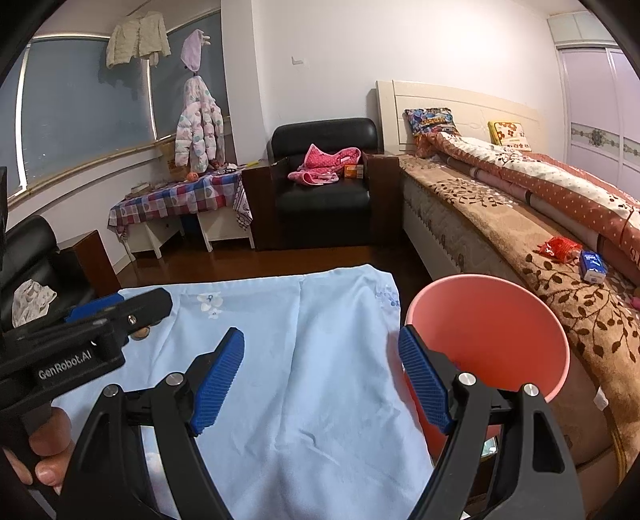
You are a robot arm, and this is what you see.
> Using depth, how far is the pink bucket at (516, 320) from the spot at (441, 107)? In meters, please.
1.90 metres
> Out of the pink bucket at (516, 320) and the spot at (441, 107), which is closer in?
the pink bucket at (516, 320)
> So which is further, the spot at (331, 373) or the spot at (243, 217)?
the spot at (243, 217)
